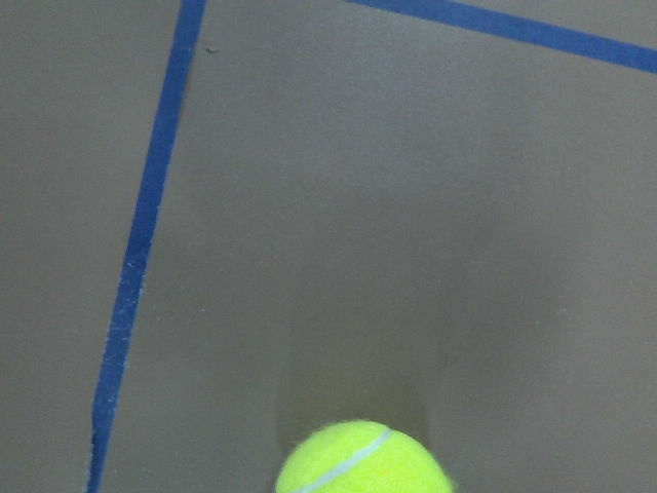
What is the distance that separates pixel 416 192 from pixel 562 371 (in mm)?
106

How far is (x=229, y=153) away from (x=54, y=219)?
0.263ft

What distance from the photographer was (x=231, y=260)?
0.682ft

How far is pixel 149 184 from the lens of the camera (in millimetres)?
205

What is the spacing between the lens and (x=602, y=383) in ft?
0.713

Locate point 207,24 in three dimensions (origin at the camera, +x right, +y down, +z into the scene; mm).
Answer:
(-52, -95, 203)

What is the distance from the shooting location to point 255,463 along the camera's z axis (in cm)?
21.2

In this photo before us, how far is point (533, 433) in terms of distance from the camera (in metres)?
0.217

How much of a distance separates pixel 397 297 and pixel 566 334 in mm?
79

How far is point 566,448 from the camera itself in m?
0.218

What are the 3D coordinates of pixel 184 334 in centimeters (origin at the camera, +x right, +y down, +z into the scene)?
(-6.4, 3.9, 20.8)

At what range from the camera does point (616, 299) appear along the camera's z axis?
0.216 meters

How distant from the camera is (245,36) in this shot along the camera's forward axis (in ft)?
0.669

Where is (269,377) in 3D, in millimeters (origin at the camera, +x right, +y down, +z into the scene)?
(-26, 59, 210)

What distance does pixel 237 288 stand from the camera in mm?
209

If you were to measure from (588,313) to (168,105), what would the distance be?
0.685ft

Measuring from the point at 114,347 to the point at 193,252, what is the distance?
0.054 m

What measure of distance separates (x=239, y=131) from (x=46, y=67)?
86 mm
